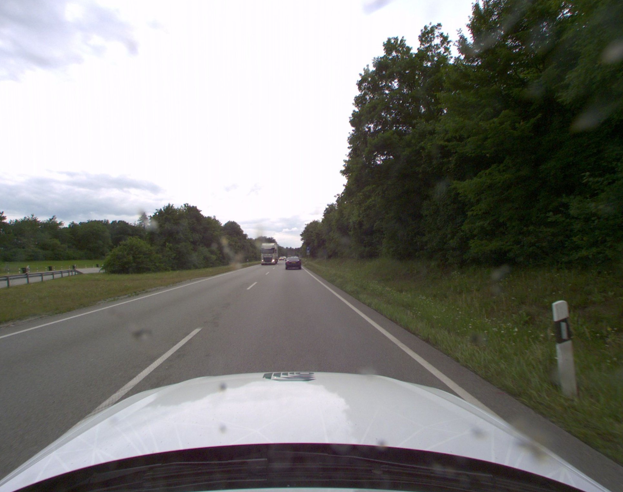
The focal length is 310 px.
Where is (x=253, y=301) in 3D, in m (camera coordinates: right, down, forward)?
(-2.02, 1.87, 10.39)

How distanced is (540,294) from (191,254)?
52.8m

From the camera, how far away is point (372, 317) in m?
7.61

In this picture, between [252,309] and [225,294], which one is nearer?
[252,309]

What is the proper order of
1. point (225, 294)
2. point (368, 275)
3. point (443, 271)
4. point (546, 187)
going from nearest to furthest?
point (546, 187), point (225, 294), point (443, 271), point (368, 275)

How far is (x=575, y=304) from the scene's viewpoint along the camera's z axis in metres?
7.21

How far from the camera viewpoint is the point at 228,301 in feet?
34.6

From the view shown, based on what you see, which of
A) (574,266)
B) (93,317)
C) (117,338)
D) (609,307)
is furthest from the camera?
(574,266)

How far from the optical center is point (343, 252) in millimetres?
43841

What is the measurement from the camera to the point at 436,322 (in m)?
6.76

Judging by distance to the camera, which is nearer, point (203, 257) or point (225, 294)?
point (225, 294)

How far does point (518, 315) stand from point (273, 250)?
53.2 metres

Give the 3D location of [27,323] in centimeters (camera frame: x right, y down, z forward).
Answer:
(-693, 185, 693)

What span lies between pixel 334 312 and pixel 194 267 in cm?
5133

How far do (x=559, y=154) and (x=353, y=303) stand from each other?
22.4 ft

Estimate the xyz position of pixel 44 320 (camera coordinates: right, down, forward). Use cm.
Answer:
(-681, 186, 729)

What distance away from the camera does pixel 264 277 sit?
22.3 m

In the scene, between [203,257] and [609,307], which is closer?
[609,307]

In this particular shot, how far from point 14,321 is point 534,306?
12.9 meters

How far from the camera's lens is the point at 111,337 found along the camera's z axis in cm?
569

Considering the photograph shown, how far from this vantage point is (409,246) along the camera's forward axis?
1889cm

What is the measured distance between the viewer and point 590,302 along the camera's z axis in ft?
23.5

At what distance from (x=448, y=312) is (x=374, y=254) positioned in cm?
2030
